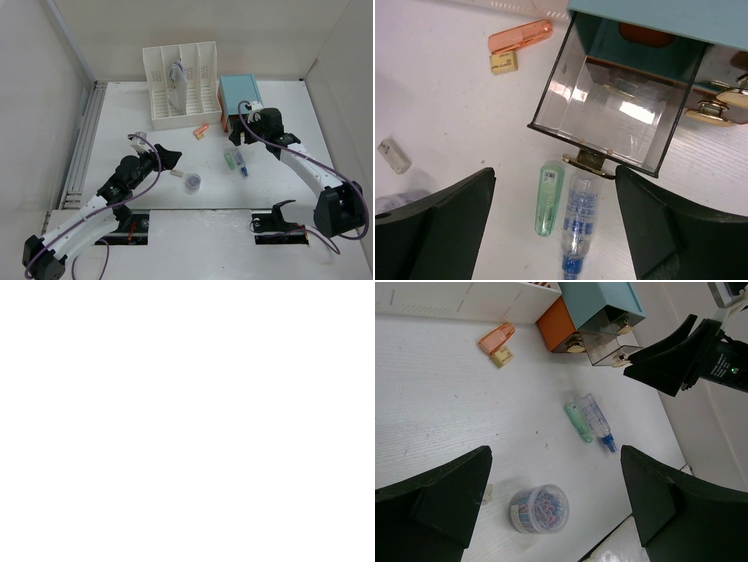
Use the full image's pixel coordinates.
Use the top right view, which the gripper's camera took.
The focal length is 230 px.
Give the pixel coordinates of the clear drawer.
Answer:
[608,116]

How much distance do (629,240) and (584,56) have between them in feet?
0.466

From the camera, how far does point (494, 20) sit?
0.307 metres

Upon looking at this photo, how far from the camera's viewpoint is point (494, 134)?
301 millimetres

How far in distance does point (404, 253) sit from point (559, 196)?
21.3cm

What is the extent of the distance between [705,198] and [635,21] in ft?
0.673

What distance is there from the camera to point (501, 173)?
297 millimetres

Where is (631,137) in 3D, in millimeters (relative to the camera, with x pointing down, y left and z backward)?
(-4, -77, -260)

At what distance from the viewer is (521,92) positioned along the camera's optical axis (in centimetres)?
29.4

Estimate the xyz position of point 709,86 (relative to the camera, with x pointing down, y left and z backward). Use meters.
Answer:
(-0.039, -0.104, -0.161)

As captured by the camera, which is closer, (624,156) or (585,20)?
(585,20)

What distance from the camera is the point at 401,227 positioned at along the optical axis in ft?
0.210

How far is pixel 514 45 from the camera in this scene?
0.288 m

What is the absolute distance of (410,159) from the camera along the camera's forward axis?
331 millimetres

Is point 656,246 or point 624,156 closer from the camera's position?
point 656,246

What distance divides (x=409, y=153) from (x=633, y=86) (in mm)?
321

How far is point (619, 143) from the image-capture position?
10.35 inches

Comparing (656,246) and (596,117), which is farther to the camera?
(596,117)
